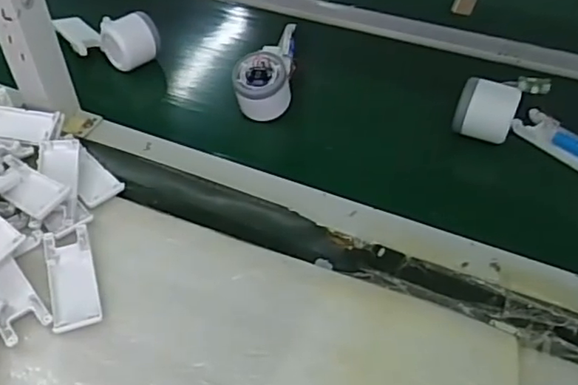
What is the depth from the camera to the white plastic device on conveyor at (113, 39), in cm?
72.2
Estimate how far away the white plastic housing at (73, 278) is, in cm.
49.8
